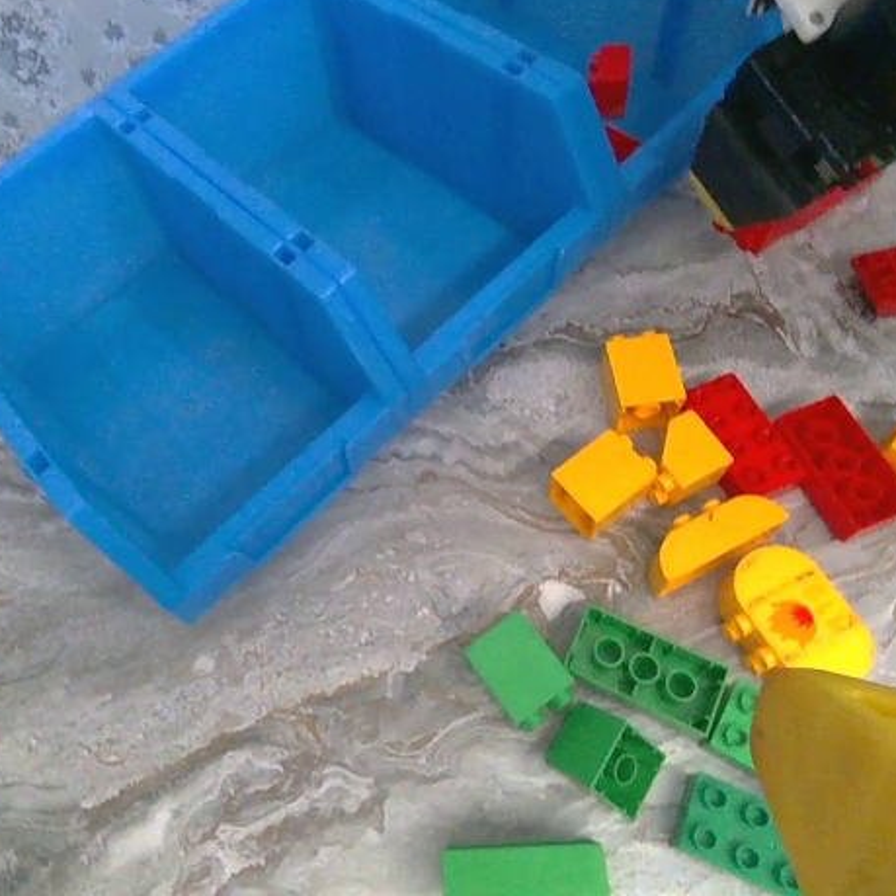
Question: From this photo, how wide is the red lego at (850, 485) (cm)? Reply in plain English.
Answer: The width across the red lego at (850, 485) works out to 3.7 centimetres.

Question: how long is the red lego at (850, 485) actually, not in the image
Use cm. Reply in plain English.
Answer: Based on the photo, the length of the red lego at (850, 485) is estimated at 6.3 centimetres.

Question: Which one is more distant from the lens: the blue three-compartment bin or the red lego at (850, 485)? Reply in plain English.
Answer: As for the blue three-compartment bin and the red lego at (850, 485), the farther away is the blue three-compartment bin.

